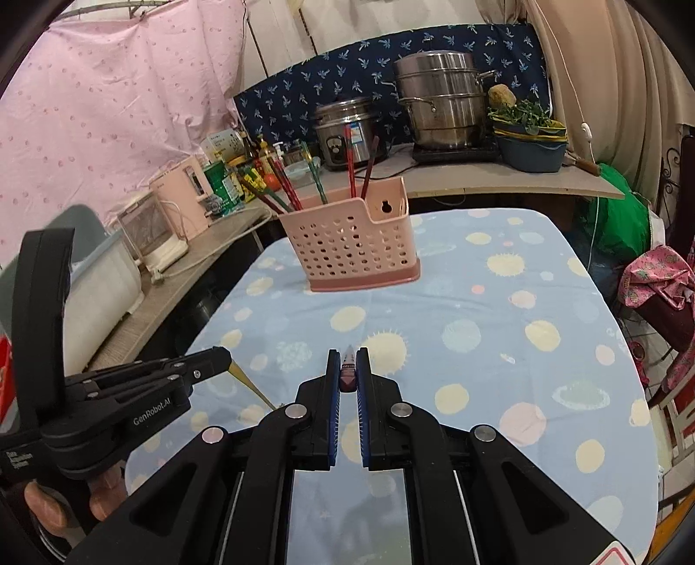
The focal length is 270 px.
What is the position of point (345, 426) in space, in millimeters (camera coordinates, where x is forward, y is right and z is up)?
(257, -5, -141)

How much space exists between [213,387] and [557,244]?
0.619 m

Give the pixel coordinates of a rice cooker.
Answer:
(365, 148)

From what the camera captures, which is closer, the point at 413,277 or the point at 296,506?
the point at 296,506

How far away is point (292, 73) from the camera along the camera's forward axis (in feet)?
2.980

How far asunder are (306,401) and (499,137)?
817mm

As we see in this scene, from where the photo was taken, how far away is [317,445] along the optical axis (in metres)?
0.065

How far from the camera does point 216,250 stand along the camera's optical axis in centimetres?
57.8

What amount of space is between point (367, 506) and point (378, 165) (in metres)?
0.961

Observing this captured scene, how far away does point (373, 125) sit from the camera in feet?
2.735

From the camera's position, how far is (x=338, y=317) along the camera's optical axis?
0.393 metres

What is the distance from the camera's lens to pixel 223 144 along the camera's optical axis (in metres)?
1.047

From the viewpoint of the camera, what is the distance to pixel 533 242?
39.1cm

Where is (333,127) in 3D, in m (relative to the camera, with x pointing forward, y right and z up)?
(0.813, -0.055, 0.573)

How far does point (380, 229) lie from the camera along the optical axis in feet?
1.185

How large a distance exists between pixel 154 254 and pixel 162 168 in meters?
0.420

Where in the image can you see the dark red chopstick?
[347,370]

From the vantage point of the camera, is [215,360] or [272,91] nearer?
[215,360]

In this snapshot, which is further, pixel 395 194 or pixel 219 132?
pixel 219 132
